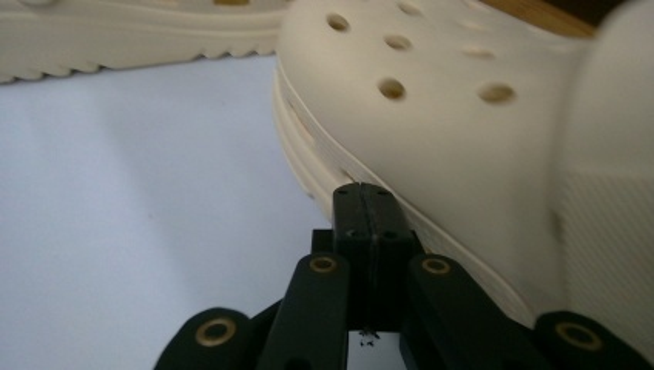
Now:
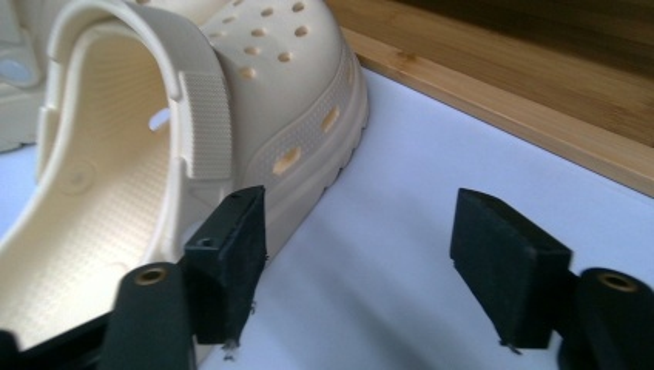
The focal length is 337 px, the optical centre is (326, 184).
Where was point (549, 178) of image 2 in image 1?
out of view
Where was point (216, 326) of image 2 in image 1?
on the gripper
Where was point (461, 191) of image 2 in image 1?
on the gripper
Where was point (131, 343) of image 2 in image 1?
on the gripper
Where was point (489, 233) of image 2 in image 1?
on the gripper
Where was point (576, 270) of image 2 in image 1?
out of view
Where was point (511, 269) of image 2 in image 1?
on the gripper
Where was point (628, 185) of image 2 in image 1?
out of view
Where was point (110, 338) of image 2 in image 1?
on the gripper
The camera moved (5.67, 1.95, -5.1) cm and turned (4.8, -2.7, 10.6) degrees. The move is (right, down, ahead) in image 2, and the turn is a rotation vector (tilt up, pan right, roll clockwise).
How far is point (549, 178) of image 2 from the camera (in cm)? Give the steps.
Same point in image 1: out of view, so can't triangulate
Estimated depth ≈ 17.1 cm
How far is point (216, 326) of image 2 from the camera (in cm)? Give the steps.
Same point in image 1: it moves with the camera, so can't triangulate
Estimated depth ≈ 7.0 cm
